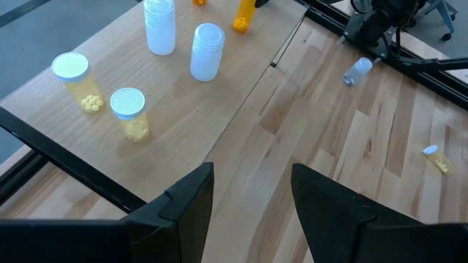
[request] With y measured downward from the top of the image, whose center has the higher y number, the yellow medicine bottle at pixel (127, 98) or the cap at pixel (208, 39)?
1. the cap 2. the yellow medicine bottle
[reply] 2
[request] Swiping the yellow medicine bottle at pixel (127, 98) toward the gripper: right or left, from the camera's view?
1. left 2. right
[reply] 2
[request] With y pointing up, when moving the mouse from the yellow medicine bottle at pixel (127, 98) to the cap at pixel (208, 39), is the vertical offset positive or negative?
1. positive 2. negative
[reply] 1
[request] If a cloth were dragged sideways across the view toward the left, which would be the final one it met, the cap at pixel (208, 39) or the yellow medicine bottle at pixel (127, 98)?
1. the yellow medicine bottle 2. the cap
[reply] 1
